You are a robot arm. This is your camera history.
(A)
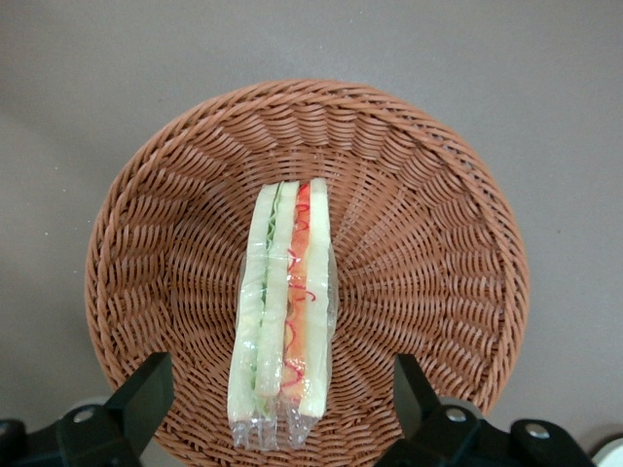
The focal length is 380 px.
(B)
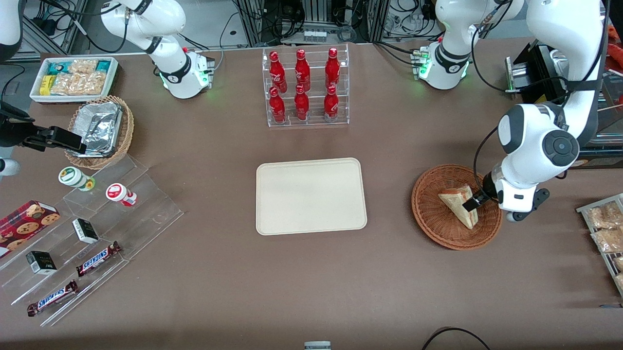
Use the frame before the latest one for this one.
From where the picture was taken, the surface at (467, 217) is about 9.9in away.
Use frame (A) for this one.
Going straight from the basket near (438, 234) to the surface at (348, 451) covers 7.2in.
